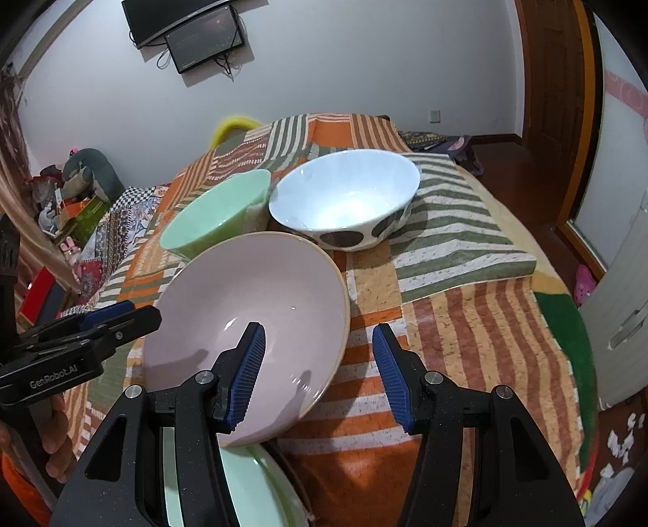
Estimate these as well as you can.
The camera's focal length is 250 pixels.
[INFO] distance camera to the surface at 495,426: 5 cm.
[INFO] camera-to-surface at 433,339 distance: 15 cm.
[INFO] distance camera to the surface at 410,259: 20 cm.
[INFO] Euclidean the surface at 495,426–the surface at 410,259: 16 cm.
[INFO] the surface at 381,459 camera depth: 12 cm.
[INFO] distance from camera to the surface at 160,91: 97 cm.
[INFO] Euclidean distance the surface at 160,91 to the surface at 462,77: 190 cm.
